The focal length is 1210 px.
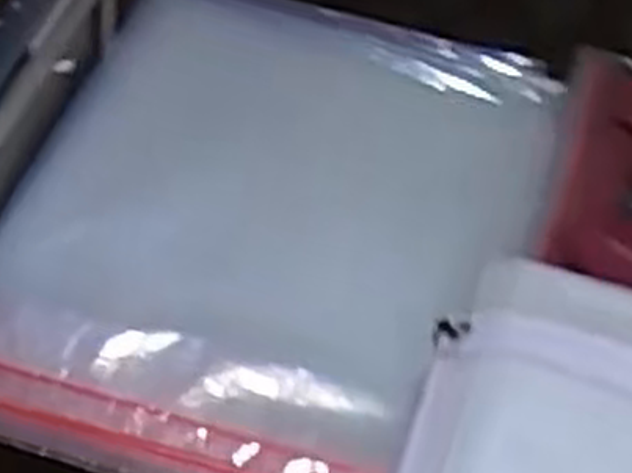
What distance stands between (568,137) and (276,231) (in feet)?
0.678

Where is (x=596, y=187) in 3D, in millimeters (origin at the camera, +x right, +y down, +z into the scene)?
(175, -30, 787)

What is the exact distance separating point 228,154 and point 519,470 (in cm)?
33.0

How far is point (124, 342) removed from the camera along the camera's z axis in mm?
701

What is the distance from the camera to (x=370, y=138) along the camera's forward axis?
838 millimetres

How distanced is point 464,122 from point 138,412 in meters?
0.331

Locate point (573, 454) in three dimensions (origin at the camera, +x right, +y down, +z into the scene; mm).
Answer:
(120, 103, 576)

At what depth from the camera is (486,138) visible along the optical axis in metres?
0.837

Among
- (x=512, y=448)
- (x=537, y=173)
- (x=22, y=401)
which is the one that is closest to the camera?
(x=512, y=448)

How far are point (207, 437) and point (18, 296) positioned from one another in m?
0.151

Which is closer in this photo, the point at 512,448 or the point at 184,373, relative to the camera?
the point at 512,448

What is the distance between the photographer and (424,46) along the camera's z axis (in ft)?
2.888

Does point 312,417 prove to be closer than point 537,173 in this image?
Yes

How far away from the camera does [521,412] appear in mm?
587

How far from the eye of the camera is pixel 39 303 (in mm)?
715

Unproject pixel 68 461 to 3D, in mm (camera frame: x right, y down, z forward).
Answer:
(-142, 129, 677)

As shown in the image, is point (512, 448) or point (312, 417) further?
point (312, 417)

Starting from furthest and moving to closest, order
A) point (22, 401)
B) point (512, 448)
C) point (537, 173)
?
point (537, 173) → point (22, 401) → point (512, 448)

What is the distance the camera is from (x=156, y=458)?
2.162ft

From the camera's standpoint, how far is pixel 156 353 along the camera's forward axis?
0.695 metres

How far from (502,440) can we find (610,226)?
0.783 ft

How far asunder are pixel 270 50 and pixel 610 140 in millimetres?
238

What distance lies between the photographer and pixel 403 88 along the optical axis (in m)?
0.871
